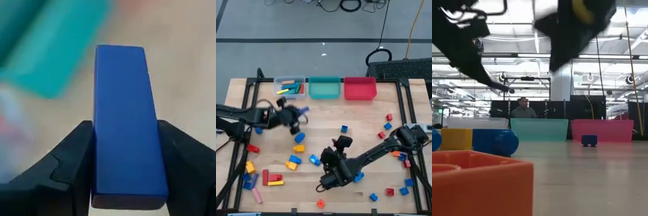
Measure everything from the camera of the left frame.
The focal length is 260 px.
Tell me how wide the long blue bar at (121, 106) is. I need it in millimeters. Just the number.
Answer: 24
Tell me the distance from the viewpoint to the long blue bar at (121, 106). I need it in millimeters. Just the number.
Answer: 104
